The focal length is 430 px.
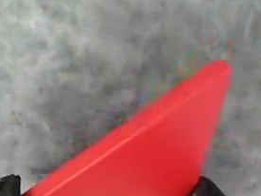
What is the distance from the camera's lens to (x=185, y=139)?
11.6 cm

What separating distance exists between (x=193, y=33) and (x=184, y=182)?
0.04m

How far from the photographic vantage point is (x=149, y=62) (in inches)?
5.14

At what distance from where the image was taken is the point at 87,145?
5.38 inches

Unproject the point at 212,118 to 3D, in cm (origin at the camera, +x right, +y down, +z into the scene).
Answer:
(2.1, 0.5, 11.5)

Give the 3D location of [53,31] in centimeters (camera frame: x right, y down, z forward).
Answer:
(-2.2, -1.9, 12.6)

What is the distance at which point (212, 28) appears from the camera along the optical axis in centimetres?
13.1

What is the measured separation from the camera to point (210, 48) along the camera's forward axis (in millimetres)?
133

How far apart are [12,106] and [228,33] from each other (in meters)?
0.07

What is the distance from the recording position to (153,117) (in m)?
0.11

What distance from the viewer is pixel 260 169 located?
0.15m

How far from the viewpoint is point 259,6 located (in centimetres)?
13.1

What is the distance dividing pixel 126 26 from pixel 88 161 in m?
0.04

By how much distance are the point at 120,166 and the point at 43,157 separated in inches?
1.30

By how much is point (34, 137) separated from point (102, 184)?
0.03m

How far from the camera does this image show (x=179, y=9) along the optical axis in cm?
12.8

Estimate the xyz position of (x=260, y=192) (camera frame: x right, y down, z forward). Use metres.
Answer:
(0.043, 0.032, 0.150)
